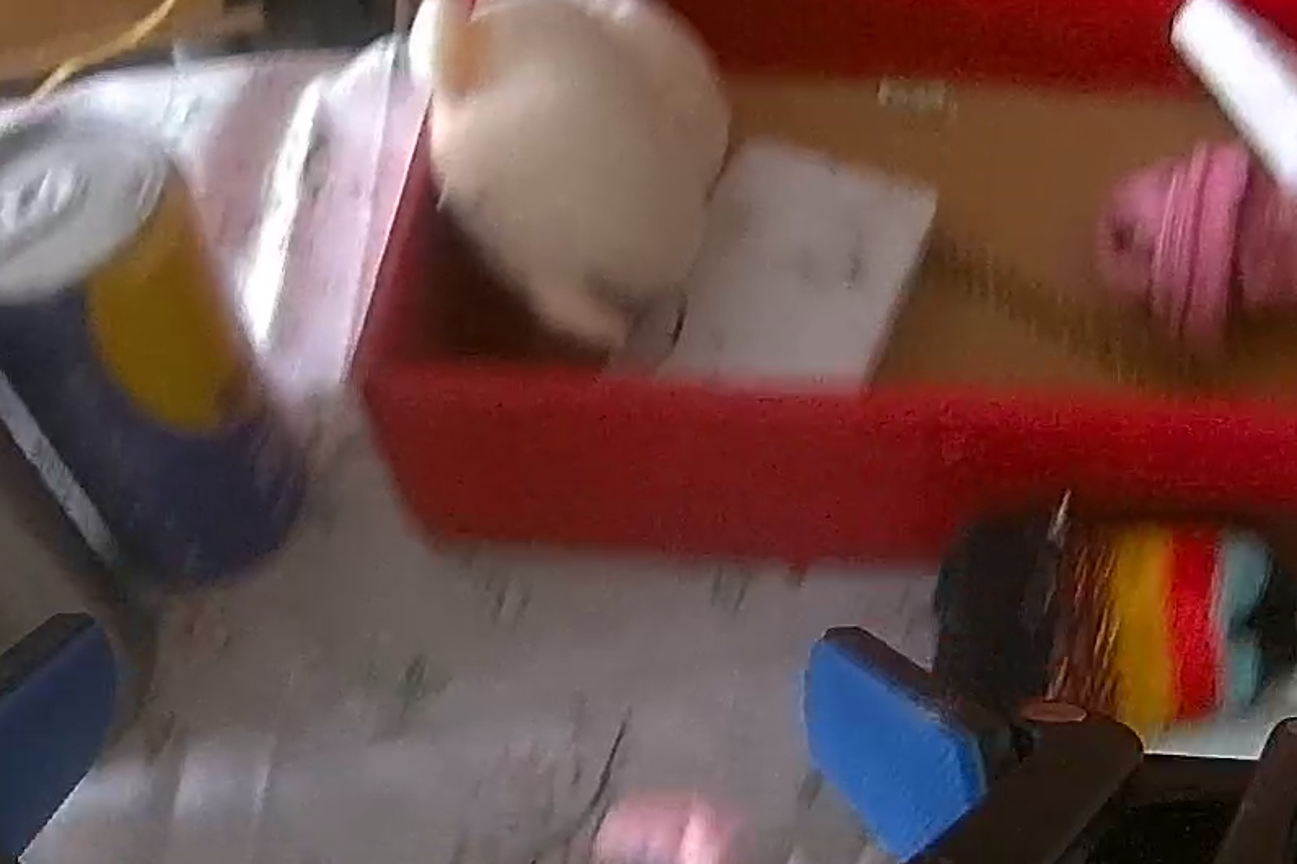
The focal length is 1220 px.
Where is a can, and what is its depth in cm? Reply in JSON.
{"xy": [65, 243], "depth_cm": 21.2}
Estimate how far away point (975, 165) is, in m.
0.34
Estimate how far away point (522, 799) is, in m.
0.25
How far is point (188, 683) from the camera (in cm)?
27.6
